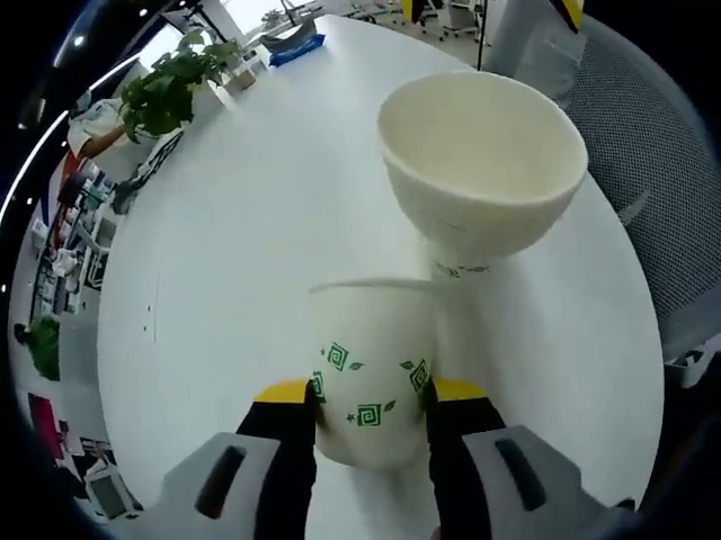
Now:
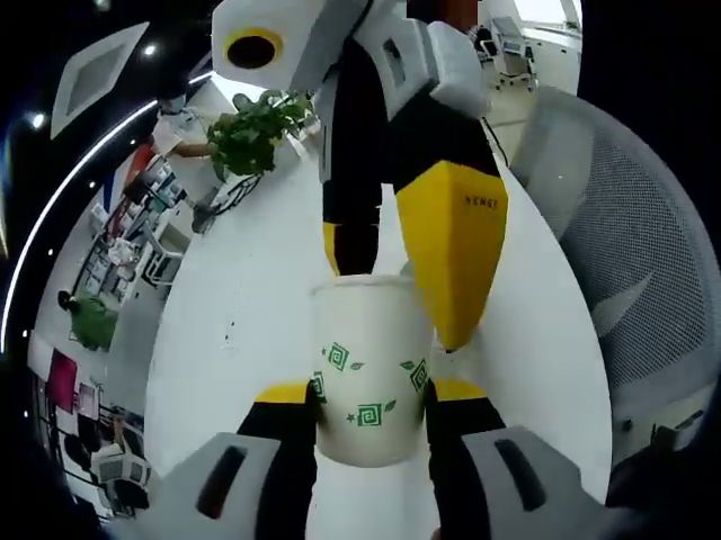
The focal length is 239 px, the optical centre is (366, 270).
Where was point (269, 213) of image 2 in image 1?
[186, 165]
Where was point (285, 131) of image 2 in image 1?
[206, 76]
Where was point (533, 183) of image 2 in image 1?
hidden
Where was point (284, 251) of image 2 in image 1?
[198, 199]
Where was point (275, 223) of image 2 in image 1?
[190, 172]
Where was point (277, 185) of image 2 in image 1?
[200, 138]
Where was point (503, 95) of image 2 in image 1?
[446, 45]
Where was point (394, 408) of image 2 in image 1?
moved
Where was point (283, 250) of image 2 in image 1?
[196, 198]
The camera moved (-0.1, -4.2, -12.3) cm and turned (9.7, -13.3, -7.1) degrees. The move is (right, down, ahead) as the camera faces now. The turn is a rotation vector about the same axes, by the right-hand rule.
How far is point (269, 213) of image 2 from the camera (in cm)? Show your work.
In image 1: (186, 165)
Lens distortion: too large to triangulate
Estimated depth ≈ 61.9 cm
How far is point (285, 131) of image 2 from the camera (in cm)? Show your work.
In image 1: (206, 76)
Lens distortion: too large to triangulate
Estimated depth ≈ 67.9 cm
